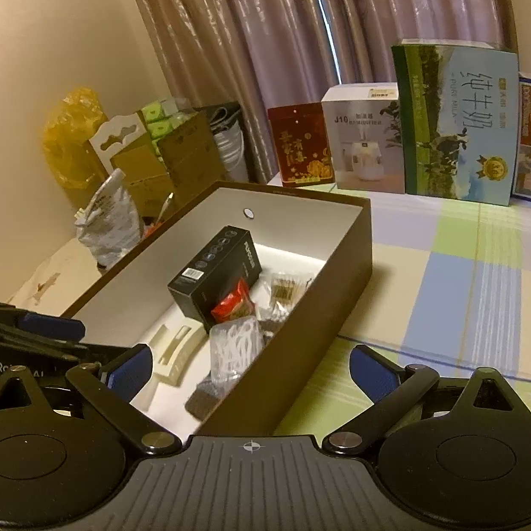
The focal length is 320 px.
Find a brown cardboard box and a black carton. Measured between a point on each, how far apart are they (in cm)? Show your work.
Brown cardboard box: pixel (193, 165), depth ≈ 123.7 cm
Black carton: pixel (212, 273), depth ≈ 37.8 cm
Offset in the image plane ≈ 47.1 cm
Depth offset = 123.7 - 37.8 = 85.9 cm
Total distance = √(offset in the image plane² + depth offset²) = √(47.1² + 85.9²) = 98.0 cm
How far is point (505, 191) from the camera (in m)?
0.404
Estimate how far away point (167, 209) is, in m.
1.174
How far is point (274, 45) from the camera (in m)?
1.224
